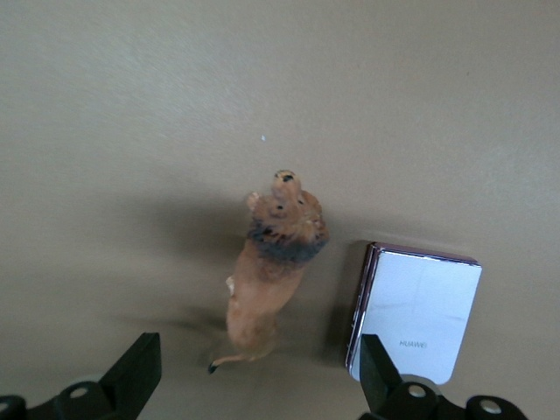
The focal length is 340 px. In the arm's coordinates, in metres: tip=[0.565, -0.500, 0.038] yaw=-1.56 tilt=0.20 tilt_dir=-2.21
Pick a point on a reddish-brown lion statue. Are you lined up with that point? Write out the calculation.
Reddish-brown lion statue: pixel (269, 278)
Going straight down, the gripper lands at: (260, 336)
Gap right in the picture ≈ 0.005 m
Gap up in the picture ≈ 0.034 m
Picture right, in the arm's axes = (cos(yaw), sin(yaw)) = (cos(-1.56), sin(-1.56)) = (0.011, -1.000)
Picture up, in the arm's axes = (-sin(yaw), cos(yaw)) = (1.000, 0.011)
Move = gap right × picture right + gap up × picture up = 0.005 × (0.011, -1.000) + 0.034 × (1.000, 0.011) = (0.034, -0.005) m
Goal = tip + move = (0.565, -0.500) + (0.034, -0.005) = (0.599, -0.505) m
Length of the move = √(0.034² + (-0.005)²) = 0.034 m
Lined up (within 0.02 m)? 0.034 ≥ 0.02, so no
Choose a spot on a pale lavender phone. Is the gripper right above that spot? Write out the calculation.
Pale lavender phone: pixel (417, 311)
Going straight down, the gripper lands at: (260, 336)
Gap right in the picture ≈ 0.100 m
Gap up in the picture ≈ -0.010 m, after correcting for the viewing angle (in raw pixels, the point is above the landing spot)
Picture right, in the arm's axes = (cos(yaw), sin(yaw)) = (cos(-1.56), sin(-1.56)) = (0.011, -1.000)
Picture up, in the arm's axes = (-sin(yaw), cos(yaw)) = (1.000, 0.011)
Move = gap right × picture right + gap up × picture up = 0.100 × (0.011, -1.000) + (-0.010) × (1.000, 0.011) = (-0.009, -0.100) m
Goal = tip + move = (0.565, -0.500) + (-0.009, -0.100) = (0.556, -0.600) m
Length of the move = √((-0.009)² + (-0.100)²) = 0.100 m
Lined up (within 0.02 m)? 0.100 ≥ 0.02, so no
